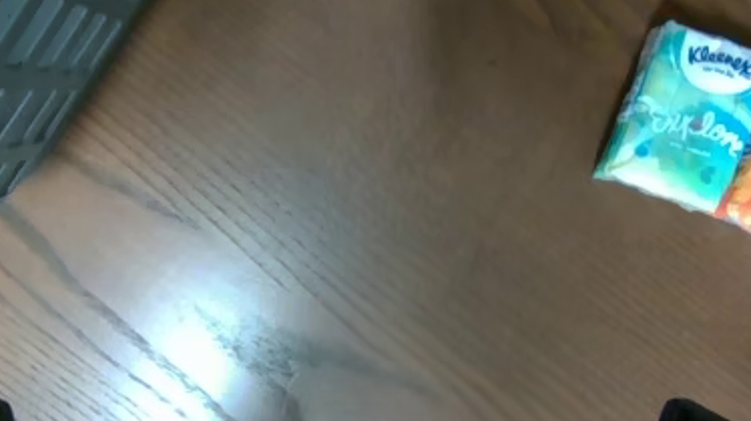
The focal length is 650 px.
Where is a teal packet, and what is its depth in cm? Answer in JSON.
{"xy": [705, 79], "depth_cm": 28.1}
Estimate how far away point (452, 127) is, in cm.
32.0
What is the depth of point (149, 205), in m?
0.335
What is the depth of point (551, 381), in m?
0.330
